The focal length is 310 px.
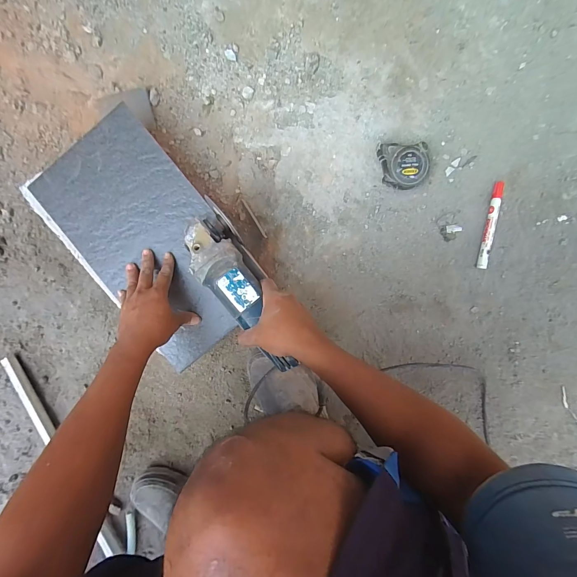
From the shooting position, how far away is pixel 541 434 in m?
0.581

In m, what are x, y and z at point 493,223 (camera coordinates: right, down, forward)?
(0.353, -0.112, 0.538)

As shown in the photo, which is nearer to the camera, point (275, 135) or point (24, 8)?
point (275, 135)

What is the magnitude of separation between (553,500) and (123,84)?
807 mm

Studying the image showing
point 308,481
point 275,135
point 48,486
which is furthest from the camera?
point 275,135

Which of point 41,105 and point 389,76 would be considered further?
point 41,105

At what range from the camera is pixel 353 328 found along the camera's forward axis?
58.4 centimetres

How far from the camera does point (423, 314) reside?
579 mm

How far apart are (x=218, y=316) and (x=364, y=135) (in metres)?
0.397

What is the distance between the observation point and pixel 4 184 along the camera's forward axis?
2.079 ft

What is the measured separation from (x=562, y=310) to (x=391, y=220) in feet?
1.123

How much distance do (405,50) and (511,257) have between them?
0.398m

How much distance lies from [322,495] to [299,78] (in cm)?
59.8

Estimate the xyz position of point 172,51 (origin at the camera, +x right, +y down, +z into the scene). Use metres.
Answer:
(-0.206, -0.418, 0.553)

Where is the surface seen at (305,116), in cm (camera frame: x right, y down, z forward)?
(2.9, -29.5, 53.7)

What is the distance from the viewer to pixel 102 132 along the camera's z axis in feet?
1.686

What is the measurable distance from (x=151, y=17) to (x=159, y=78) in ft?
0.333

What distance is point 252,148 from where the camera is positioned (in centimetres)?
56.1

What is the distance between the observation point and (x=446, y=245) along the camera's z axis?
56.5 centimetres

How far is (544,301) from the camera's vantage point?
0.559 m

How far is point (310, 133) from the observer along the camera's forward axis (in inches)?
21.25

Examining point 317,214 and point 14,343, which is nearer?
point 317,214

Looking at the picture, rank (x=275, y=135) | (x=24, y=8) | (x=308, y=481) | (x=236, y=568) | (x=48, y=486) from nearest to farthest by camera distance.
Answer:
(x=236, y=568)
(x=308, y=481)
(x=48, y=486)
(x=275, y=135)
(x=24, y=8)
